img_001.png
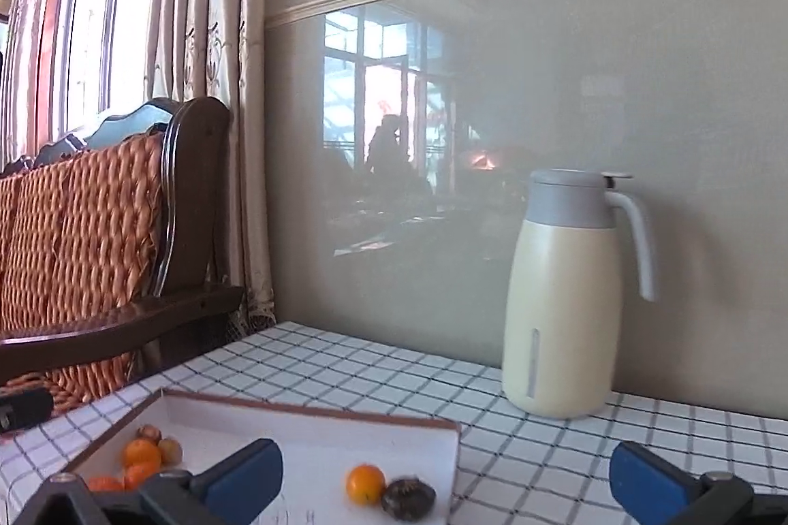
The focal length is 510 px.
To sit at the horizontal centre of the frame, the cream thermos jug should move left.
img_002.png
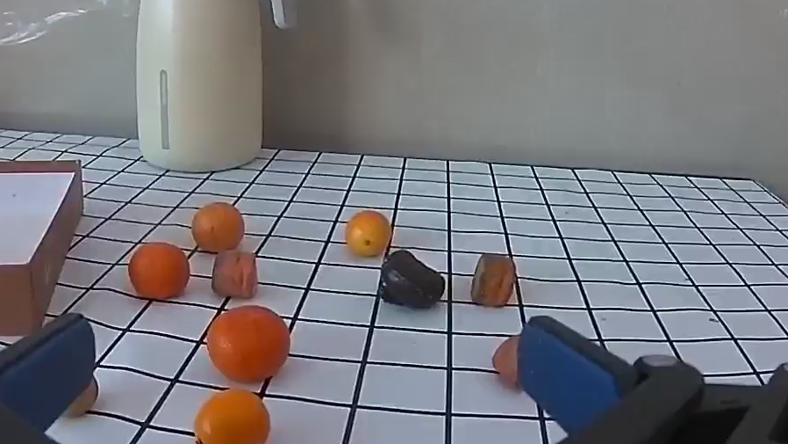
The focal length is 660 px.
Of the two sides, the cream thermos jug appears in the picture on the left.
